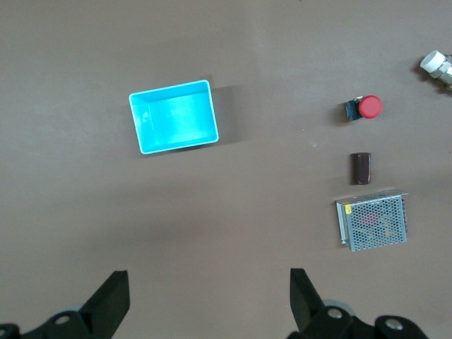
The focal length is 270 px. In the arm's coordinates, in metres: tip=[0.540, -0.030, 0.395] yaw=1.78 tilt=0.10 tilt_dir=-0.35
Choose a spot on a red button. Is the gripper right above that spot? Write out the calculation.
Red button: pixel (371, 105)
Spot straight below the gripper: (233, 168)
Gap right in the picture ≈ 0.238 m
Gap up in the picture ≈ 0.118 m
Picture right, in the arm's axes = (cos(yaw), sin(yaw)) = (cos(1.78), sin(1.78)) = (-0.208, 0.978)
Picture up, in the arm's axes = (-sin(yaw), cos(yaw)) = (-0.978, -0.208)
Move = gap right × picture right + gap up × picture up = 0.238 × (-0.208, 0.978) + 0.118 × (-0.978, -0.208) = (-0.165, 0.208) m
Target = tip + move = (0.540, -0.030) + (-0.165, 0.208) = (0.375, 0.178) m
Length of the move = √((-0.165)² + 0.208²) = 0.265 m
Lined up (within 0.02 m)? 0.265 ≥ 0.02, so no
